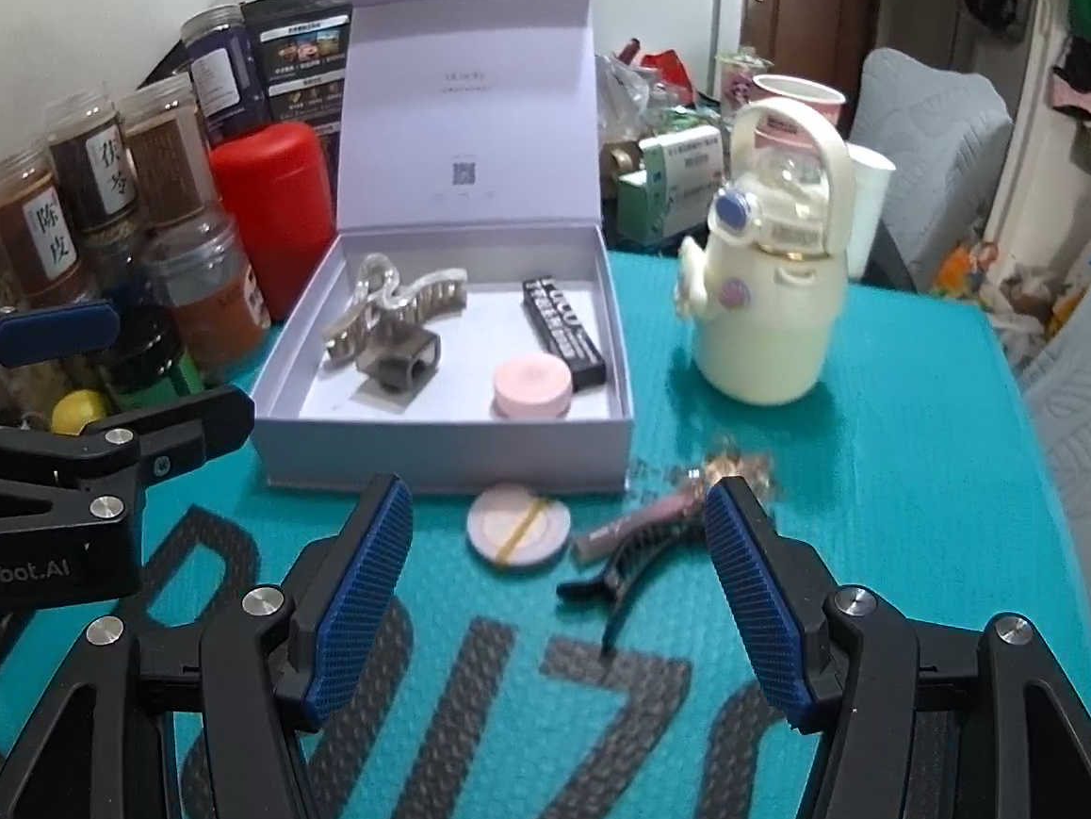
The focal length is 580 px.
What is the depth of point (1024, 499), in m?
0.284
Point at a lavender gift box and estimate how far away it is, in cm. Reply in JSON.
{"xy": [468, 114], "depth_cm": 45.8}
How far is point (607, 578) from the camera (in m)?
0.256
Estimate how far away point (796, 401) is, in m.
0.381
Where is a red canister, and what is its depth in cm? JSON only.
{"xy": [269, 173], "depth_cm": 38.8}
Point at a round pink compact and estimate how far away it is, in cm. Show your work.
Position in the image: (531, 386)
Edges: (494, 385), (571, 385)
Size in the image = 571 - 494 = 77 px
Physical size ≈ 4.8 cm
Distance = focal length · physical size / size in the image = 580 · 4.8 / 77 = 36.2 cm
